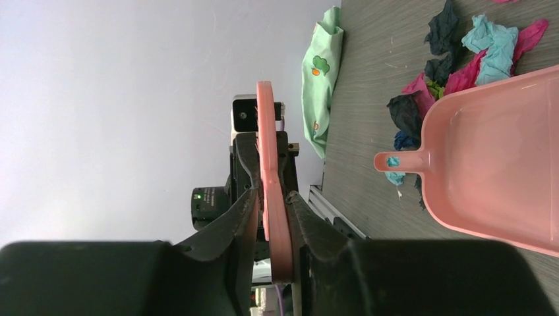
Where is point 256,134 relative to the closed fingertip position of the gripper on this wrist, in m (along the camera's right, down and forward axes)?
(-0.019, -0.049, 0.175)

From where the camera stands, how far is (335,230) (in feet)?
0.295

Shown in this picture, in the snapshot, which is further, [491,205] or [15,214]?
[15,214]

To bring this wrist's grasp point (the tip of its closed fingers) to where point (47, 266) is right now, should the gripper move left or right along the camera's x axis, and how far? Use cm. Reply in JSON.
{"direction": "left", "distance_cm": 2.3}

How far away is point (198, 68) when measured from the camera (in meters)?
0.713

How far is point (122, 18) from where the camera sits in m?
0.661

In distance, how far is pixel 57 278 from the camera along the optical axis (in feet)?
0.103

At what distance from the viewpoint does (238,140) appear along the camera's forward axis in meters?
0.306

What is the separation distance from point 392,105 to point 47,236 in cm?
87.3

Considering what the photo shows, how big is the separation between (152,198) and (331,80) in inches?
21.68

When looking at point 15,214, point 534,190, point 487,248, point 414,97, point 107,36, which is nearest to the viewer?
point 487,248

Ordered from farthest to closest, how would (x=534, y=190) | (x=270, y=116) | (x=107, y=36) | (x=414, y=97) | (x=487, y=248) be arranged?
(x=107, y=36)
(x=414, y=97)
(x=534, y=190)
(x=270, y=116)
(x=487, y=248)

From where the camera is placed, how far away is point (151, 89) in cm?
70.5

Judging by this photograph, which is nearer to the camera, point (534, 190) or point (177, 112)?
point (534, 190)

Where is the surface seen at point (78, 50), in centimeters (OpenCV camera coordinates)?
(-46.2, -26.1, 66.0)

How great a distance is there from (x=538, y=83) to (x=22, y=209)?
99.4 cm

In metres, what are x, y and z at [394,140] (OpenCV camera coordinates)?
(0.166, -0.030, 0.399)

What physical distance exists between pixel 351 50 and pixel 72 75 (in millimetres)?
647

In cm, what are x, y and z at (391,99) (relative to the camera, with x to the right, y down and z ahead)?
(15.0, -8.0, 36.7)

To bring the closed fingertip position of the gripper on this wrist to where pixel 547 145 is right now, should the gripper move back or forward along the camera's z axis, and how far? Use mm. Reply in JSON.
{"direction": "forward", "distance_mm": 76}

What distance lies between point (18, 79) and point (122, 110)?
232 mm

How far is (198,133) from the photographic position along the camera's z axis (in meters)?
0.745

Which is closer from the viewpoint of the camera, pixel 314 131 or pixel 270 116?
pixel 270 116

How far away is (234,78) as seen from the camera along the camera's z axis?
2.405ft

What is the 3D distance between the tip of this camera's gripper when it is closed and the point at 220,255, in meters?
0.089

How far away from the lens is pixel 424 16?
377 mm

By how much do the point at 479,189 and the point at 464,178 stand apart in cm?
2.1
